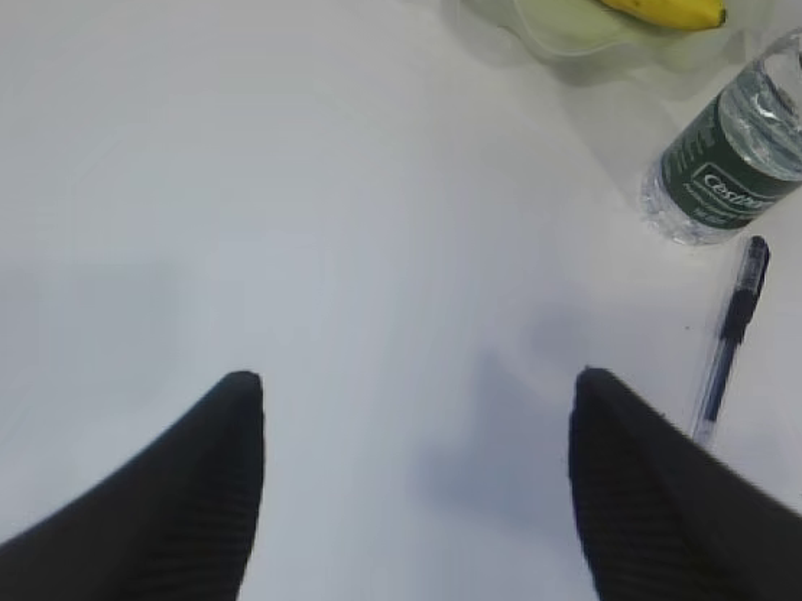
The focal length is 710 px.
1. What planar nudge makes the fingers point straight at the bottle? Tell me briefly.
6.3 in to the right and 0.3 in up, roughly.
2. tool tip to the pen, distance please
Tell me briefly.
About 13.4 in.
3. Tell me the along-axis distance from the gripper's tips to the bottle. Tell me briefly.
Close to 8.0 in.
